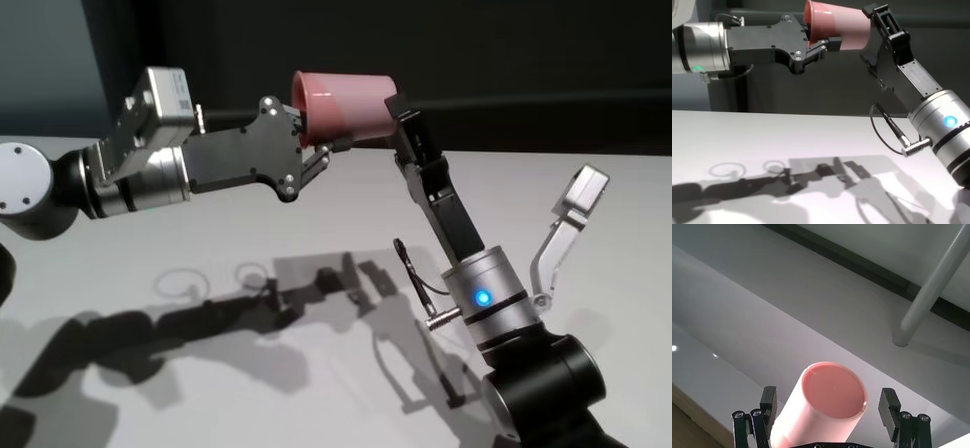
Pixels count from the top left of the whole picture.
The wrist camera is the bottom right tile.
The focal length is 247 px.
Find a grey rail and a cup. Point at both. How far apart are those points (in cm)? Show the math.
Grey rail: at (942, 273), depth ≈ 54.9 cm
Cup: at (824, 412), depth ≈ 17.3 cm
Offset in the image plane ≈ 37.0 cm
Depth offset = 54.9 − 17.3 = 37.6 cm
Straight-line distance = √(offset in the image plane² + depth offset²) = √(37.0² + 37.6²) = 52.8 cm
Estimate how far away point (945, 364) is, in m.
0.70
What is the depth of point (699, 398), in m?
1.09
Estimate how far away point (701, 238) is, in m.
0.98
